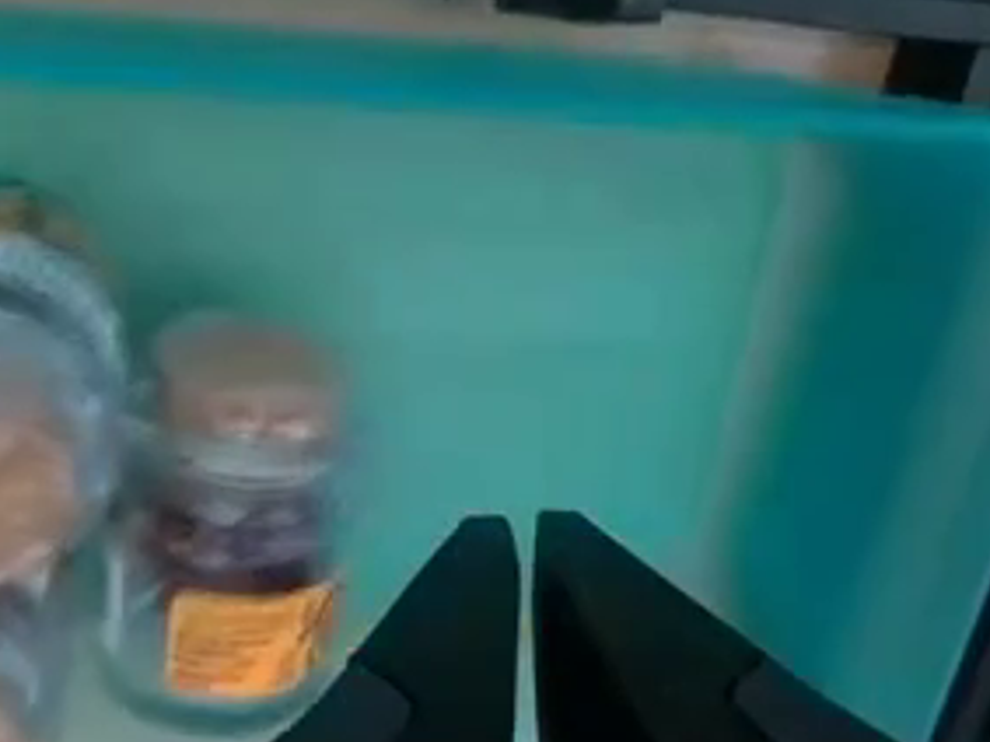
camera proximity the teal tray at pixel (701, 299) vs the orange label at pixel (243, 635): The orange label
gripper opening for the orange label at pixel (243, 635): 23 mm
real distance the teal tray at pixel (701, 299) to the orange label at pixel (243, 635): 107 mm
